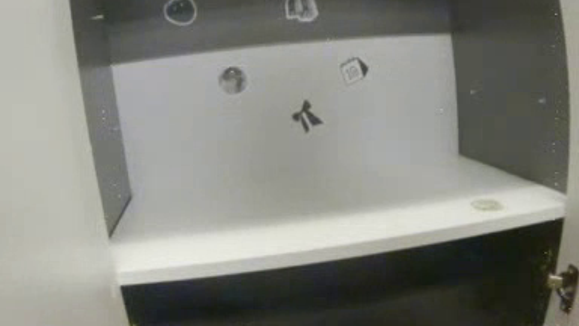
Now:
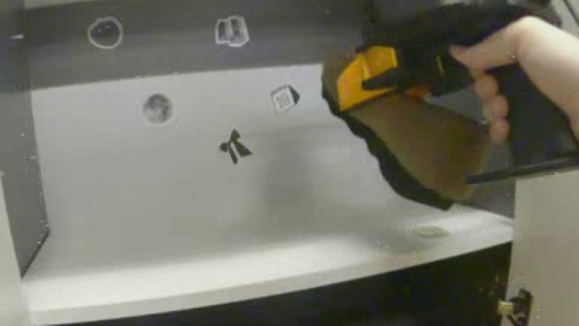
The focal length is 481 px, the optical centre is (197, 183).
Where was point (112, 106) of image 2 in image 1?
[189, 79]
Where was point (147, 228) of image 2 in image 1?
[223, 194]
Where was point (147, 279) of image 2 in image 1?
[223, 244]
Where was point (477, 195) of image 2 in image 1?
[533, 169]
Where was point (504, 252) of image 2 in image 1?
[555, 228]
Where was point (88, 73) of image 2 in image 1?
[165, 48]
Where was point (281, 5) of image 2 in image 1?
out of view
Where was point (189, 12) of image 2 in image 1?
out of view
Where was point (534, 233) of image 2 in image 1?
out of view
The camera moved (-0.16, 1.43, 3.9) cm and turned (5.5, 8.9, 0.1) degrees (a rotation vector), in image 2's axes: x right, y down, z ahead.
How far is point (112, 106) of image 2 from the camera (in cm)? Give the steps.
In image 1: (189, 79)
Lens distortion: too large to triangulate
Estimated depth: about 58.0 cm
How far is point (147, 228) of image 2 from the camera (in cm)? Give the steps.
In image 1: (223, 194)
Lens distortion: too large to triangulate
Estimated depth: about 61.2 cm
